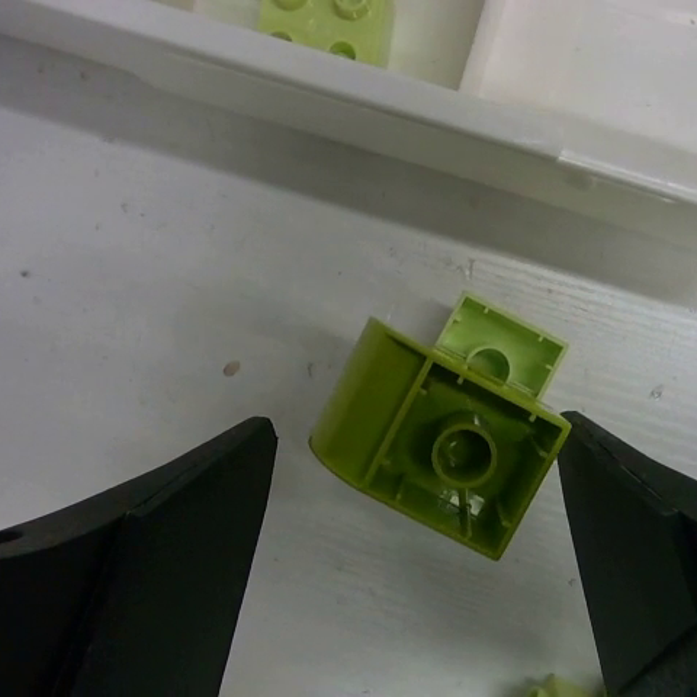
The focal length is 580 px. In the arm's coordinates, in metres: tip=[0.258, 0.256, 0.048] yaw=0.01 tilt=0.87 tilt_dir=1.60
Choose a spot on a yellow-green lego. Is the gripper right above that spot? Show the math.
Yellow-green lego: at (439, 436)
Spot straight below the gripper: (413, 426)
Gap right in the image ~ 0.008 m
Gap up in the image ~ 0.002 m
Image right, in the arm's axes = (cos(yaw), sin(yaw)) = (cos(0.01), sin(0.01)) = (1.000, 0.010)
Image up, in the arm's axes = (-sin(yaw), cos(yaw)) = (-0.010, 1.000)
Move = gap right * image right + gap up * image up = 0.008 * (1.000, 0.010) + 0.002 * (-0.010, 1.000) = (0.008, 0.002) m
New position = tip + move = (0.258, 0.256) + (0.008, 0.002) = (0.266, 0.258) m
Length of the move = sqrt(0.008**2 + 0.002**2) = 0.008 m
Lined up (within 0.02 m)? 0.008 < 0.02, so yes
